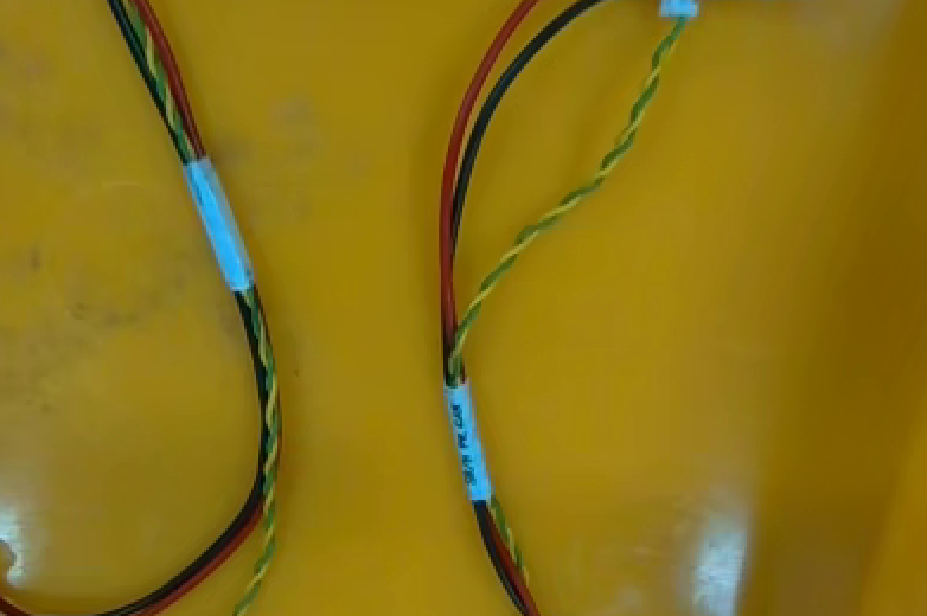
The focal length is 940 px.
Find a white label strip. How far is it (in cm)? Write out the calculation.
Location: (205, 185)
Edge pixels: (196, 162), (244, 291)
Size in pixels = √((244 − 196)² + (291 − 162)²) = 138 px
Actual size ≈ 2.3 cm
Distance = focal length × actual size ÷ size in pixels = 940 × 2.3 ÷ 138 = 15.7 cm
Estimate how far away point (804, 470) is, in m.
0.185
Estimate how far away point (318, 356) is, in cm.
17.1
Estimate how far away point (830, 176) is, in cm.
16.8
